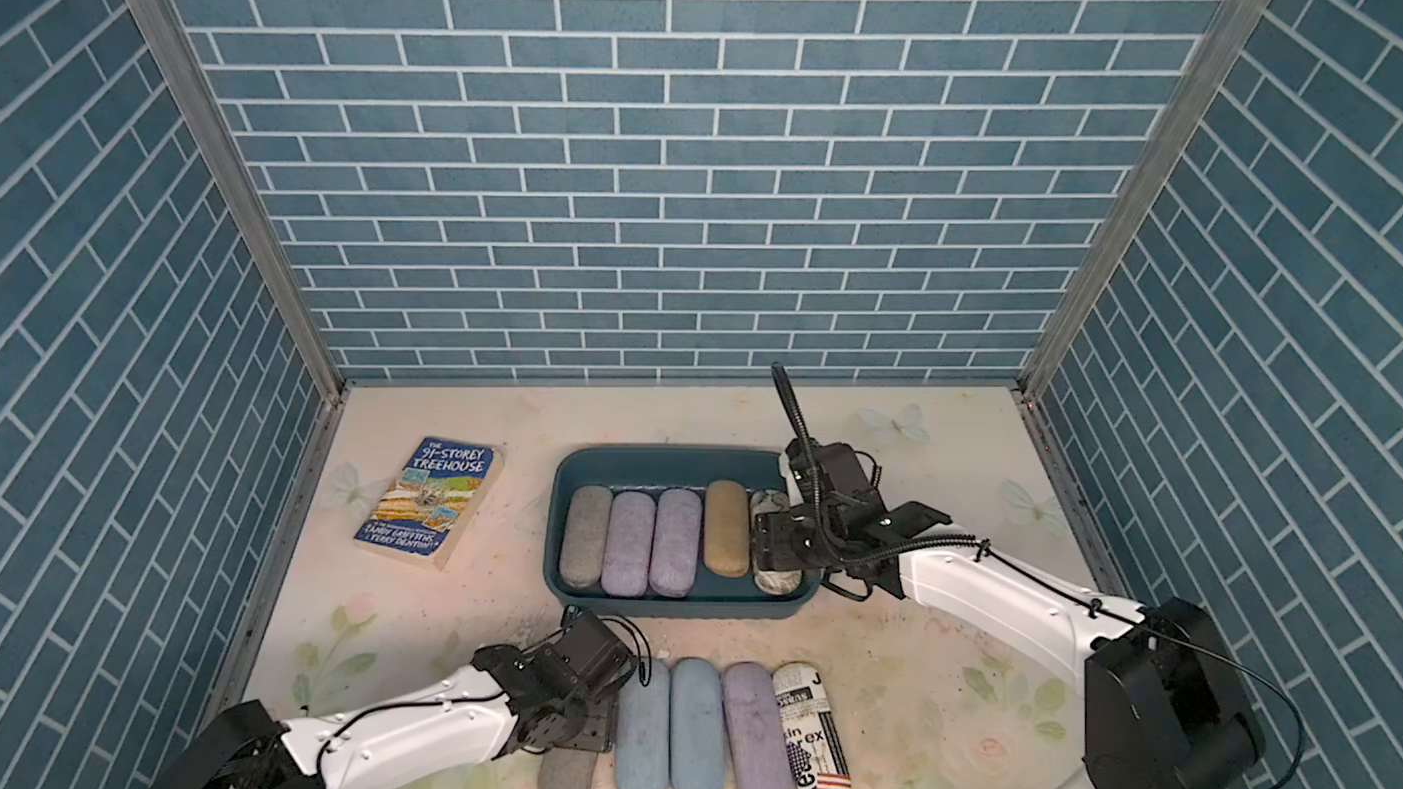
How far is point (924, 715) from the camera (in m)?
0.889
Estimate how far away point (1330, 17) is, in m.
0.729
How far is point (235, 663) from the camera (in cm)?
97.5
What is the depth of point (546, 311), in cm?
116.4
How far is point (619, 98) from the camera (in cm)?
90.2
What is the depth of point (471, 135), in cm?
94.3
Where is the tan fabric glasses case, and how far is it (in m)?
(726, 501), 1.053 m
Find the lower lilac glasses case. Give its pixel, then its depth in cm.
(764, 770), 81.1 cm
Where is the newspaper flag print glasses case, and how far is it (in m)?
(814, 750), 0.826 m
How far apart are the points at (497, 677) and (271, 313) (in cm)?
76.7
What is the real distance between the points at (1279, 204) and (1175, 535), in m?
0.405
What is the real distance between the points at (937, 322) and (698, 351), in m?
0.384
